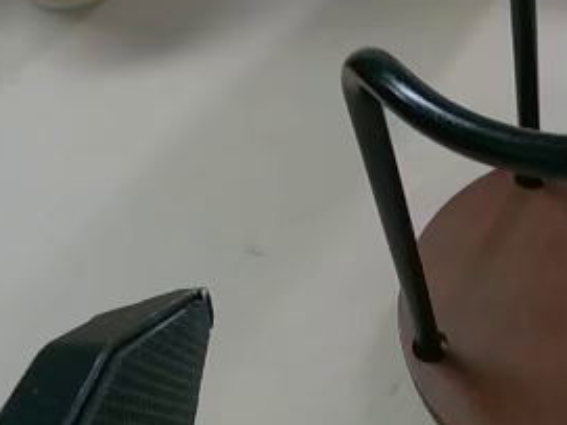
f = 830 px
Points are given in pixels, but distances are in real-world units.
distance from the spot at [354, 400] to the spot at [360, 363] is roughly 12 mm
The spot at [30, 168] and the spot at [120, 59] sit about 59 mm from each other.
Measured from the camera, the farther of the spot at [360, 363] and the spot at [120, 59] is the spot at [120, 59].
